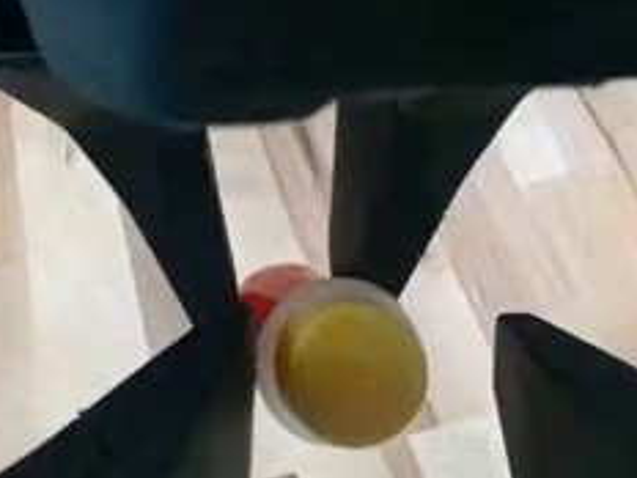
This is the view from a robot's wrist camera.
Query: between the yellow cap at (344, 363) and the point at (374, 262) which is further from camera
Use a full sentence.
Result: Of the yellow cap at (344, 363) and the point at (374, 262), the more remote from the camera is the point at (374, 262).
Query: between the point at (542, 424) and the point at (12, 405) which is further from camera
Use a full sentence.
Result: Of the point at (542, 424) and the point at (12, 405), the more remote from the camera is the point at (12, 405).
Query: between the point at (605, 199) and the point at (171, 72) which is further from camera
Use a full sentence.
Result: Of the point at (605, 199) and the point at (171, 72), the more remote from the camera is the point at (605, 199).
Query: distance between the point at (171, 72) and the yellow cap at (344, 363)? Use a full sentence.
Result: The yellow cap at (344, 363) lies at a distance from the point at (171, 72) of about 5.8cm.
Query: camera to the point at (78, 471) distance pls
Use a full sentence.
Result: The distance from the camera to the point at (78, 471) is 6.7cm.
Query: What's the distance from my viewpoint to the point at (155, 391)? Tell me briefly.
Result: The point at (155, 391) is at a depth of 8.2cm.
